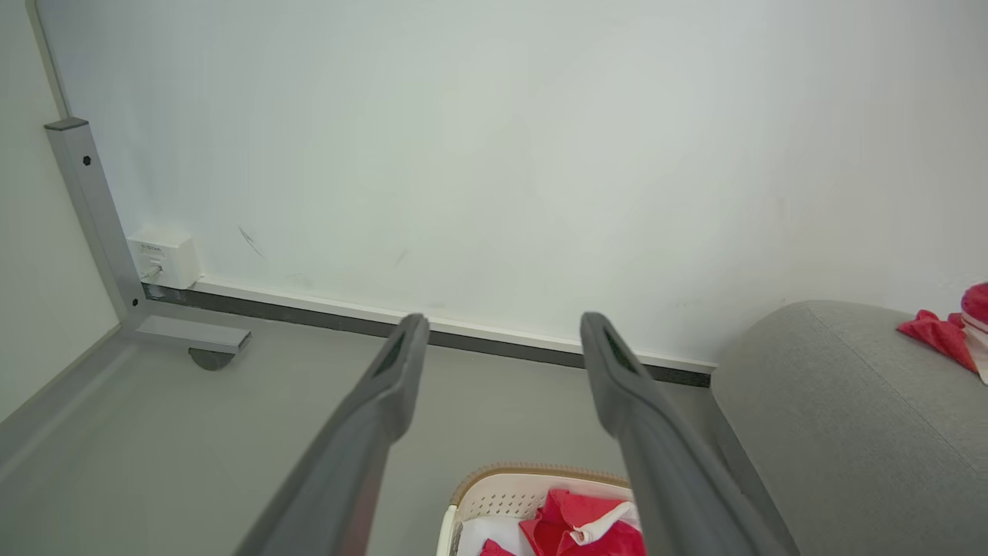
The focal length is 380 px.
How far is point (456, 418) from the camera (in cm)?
66.5
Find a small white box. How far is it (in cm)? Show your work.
Location: (164, 258)
Edge pixels: (163, 228), (163, 286)
Size in the image = 286 - 228 = 58 px
Actual size ~ 10.2 cm
Depth = focal length * actual size / size in the image = 380 * 10.2 / 58 = 66.8 cm
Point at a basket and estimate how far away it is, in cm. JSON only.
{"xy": [499, 503], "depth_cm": 45.5}
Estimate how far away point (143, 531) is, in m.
0.431
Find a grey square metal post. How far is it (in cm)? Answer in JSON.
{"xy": [89, 200], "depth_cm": 46.1}
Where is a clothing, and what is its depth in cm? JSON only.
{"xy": [575, 533], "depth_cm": 41.1}
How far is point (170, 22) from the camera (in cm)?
48.9
